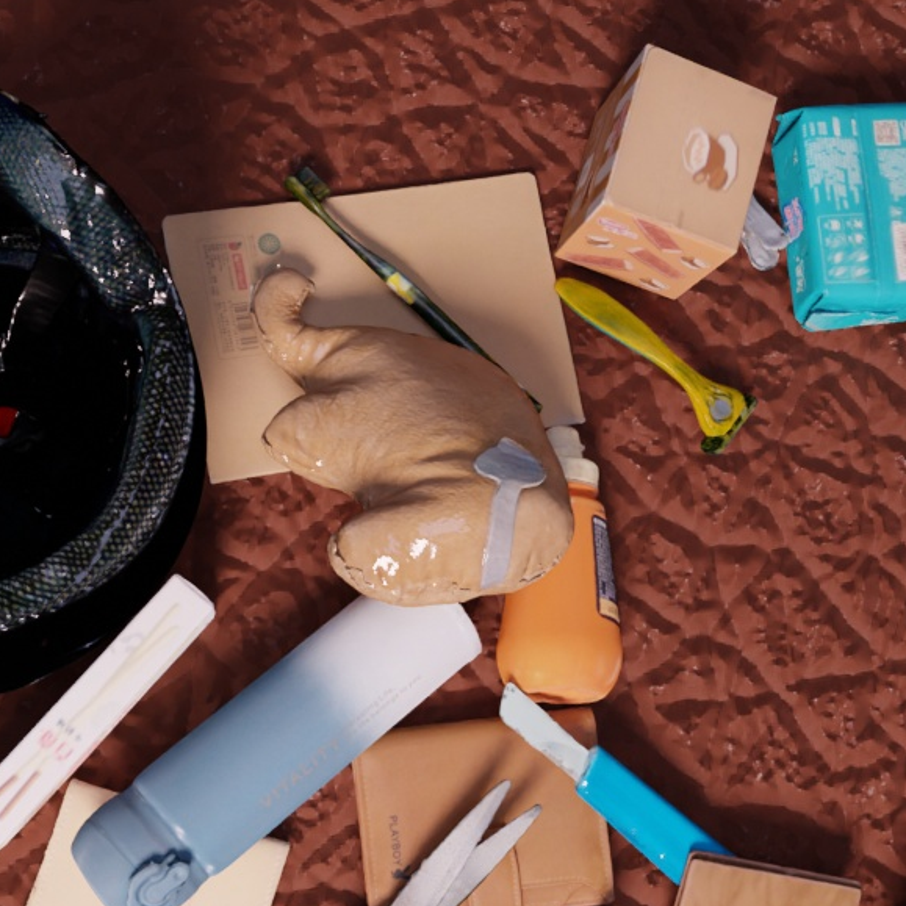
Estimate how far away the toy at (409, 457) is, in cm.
73.1
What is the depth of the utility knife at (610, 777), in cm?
75.8
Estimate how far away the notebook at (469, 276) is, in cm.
78.6
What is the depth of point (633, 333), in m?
0.791
